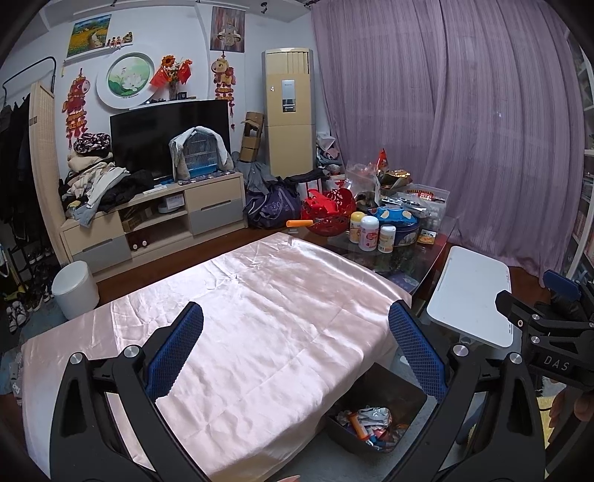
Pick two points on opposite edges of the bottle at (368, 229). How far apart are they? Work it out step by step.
Physical size ≈ 11.3 cm
Edges: (367, 251), (370, 215)
Size in pixels = √((370 − 367)² + (251 − 215)²) = 36 px
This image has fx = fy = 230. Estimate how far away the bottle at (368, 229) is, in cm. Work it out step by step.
Distance from the camera = focal length × physical size ÷ size in pixels = 230 × 11.3 ÷ 36 = 72.2 cm
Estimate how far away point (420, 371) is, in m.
0.073
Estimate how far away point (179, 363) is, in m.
0.080
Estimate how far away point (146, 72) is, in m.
1.243
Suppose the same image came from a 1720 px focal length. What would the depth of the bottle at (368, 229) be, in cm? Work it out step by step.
Distance from the camera = focal length × physical size ÷ size in pixels = 1720 × 11.3 ÷ 36 = 539.9 cm
